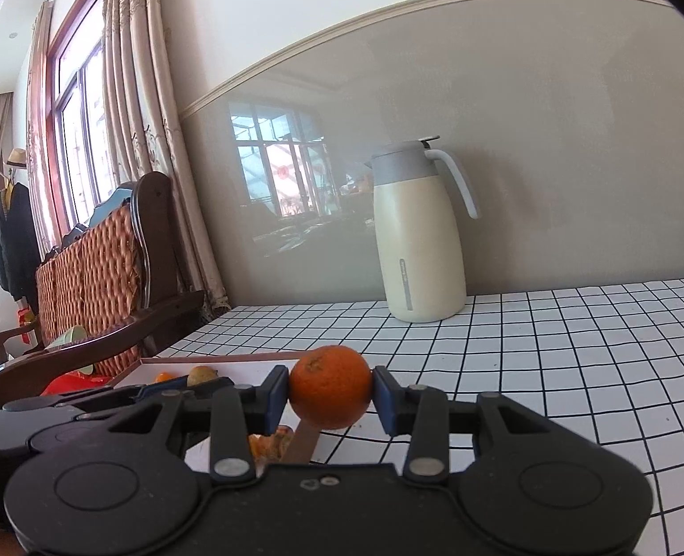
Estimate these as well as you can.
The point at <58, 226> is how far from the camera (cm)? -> Looks like 145.9 centimeters.
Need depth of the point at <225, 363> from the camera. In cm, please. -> Maybe 40.9 centimeters.
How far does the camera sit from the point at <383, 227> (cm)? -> It's about 49.1 centimeters away.
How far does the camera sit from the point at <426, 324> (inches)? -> It's about 19.3 inches away.
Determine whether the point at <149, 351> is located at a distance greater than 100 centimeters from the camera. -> No.
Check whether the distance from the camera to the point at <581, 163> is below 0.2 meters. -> No.
